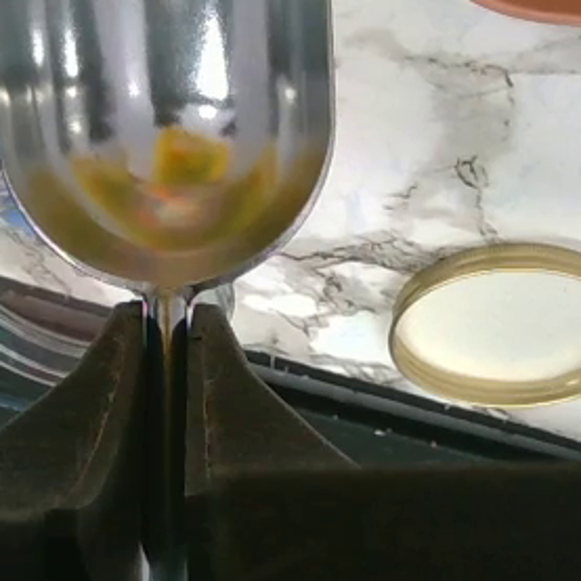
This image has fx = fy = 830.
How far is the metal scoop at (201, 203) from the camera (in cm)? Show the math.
True size ~ 4.9 cm
Opposite edges: (24, 210), (311, 199)
Size in pixels = sqrt((311 - 24)**2 + (210 - 199)**2) = 287 px
Depth = focal length * true size / size in pixels = 830 * 4.9 / 287 = 14.2 cm
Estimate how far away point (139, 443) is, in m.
0.09
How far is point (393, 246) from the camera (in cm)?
27.8
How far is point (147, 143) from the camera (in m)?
0.13
